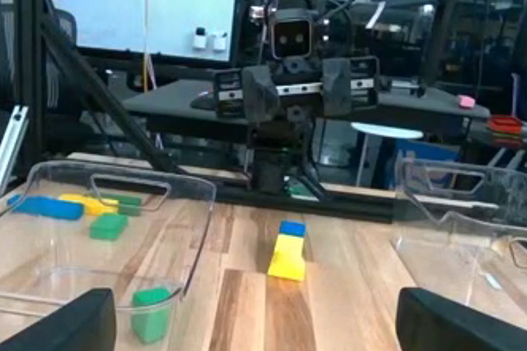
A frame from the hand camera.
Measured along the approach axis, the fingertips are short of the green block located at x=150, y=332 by 24.4cm.
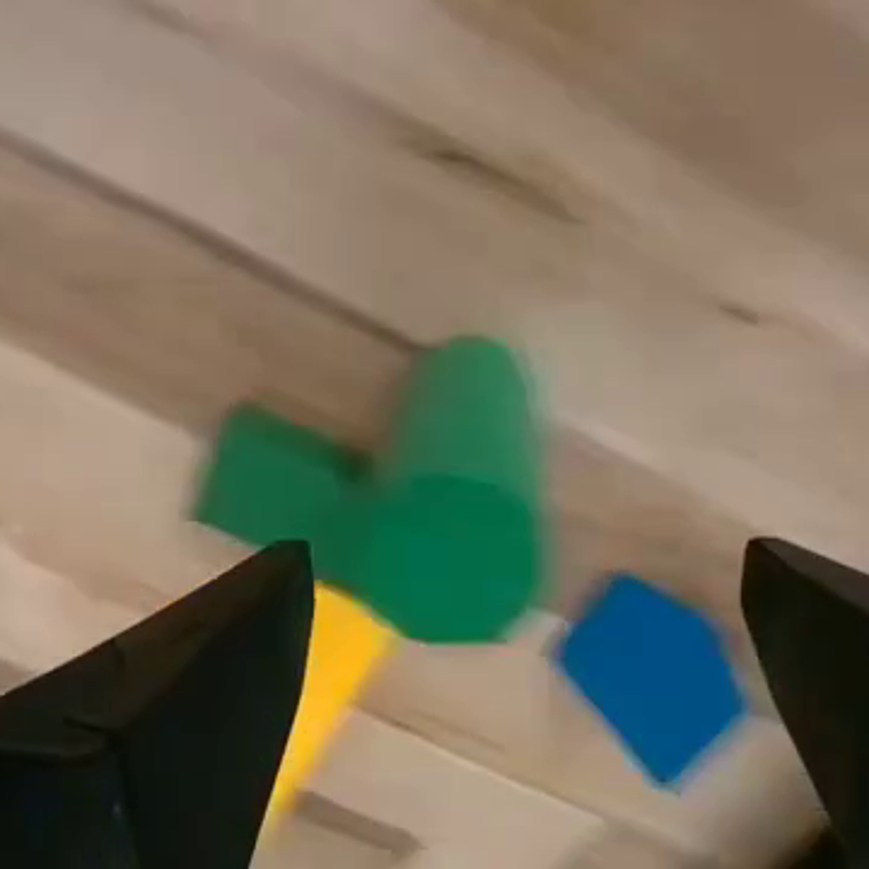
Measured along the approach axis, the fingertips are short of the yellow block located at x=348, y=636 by 5.7cm.
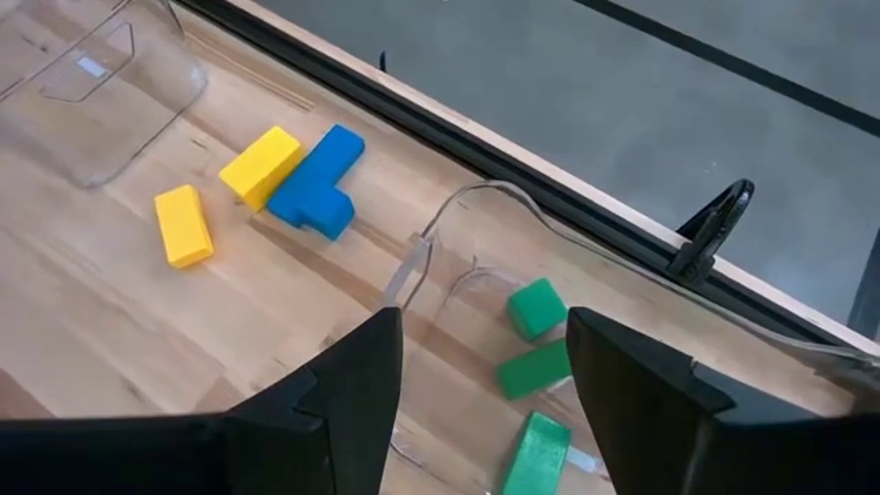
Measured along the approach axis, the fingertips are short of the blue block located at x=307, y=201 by 22.7cm.
